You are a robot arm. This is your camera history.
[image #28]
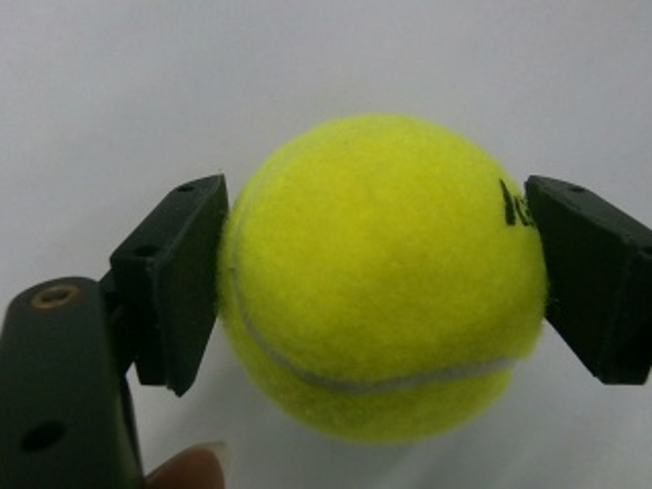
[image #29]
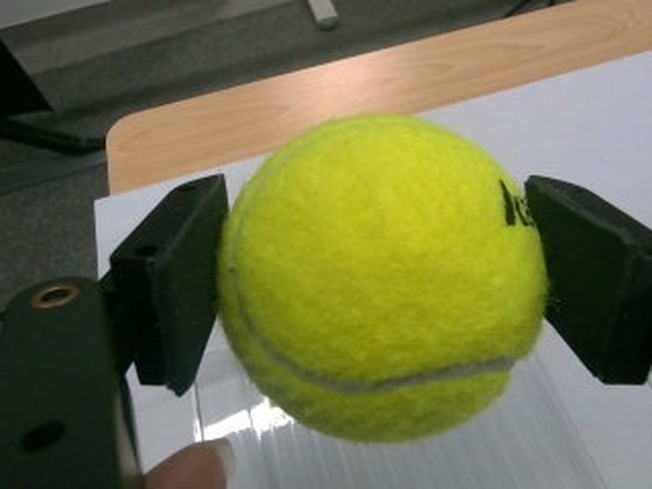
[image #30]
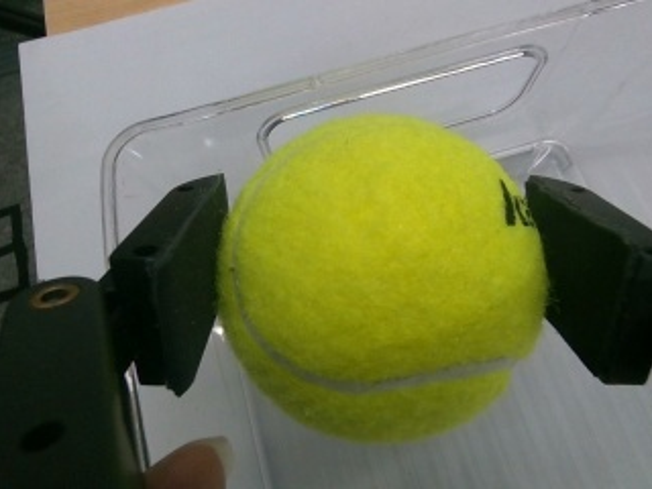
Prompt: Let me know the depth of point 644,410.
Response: about 145 mm

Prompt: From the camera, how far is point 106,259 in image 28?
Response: about 138 mm

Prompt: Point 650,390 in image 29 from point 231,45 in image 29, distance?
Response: about 1480 mm

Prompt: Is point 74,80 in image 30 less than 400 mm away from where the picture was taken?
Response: yes

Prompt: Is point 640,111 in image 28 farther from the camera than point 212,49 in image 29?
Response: no

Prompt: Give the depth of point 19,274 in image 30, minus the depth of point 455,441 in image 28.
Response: 764 mm

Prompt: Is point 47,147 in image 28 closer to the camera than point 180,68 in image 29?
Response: yes

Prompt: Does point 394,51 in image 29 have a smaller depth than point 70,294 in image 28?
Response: no

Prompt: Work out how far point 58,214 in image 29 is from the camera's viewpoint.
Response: about 1122 mm

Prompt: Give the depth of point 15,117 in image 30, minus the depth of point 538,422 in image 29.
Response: 805 mm

